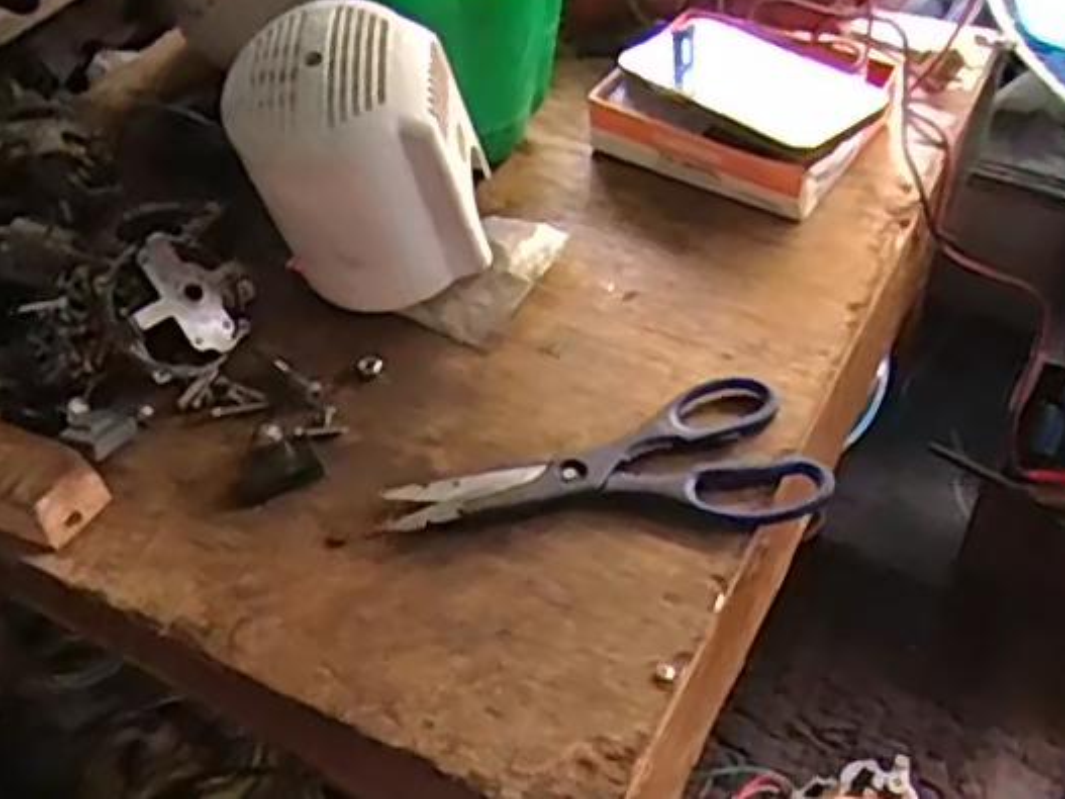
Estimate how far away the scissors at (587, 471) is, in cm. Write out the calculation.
Edges: (382, 494), (836, 482)
True size across the view ≈ 21.9 cm
Apparent size = √((836 - 382)² + (494 - 482)²) = 454 px
Focal length ≈ 1160 px
Distance = focal length × true size / apparent size = 1160 × 21.9 / 454 = 56.0 cm
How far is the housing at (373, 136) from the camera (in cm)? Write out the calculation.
Edges: (292, 7), (438, 295)
True size across the view ≈ 17.7 cm
Apparent size = √((438 - 292)² + (295 - 7)²) = 323 px
Distance = focal length × true size / apparent size = 1160 × 17.7 / 323 = 63.6 cm
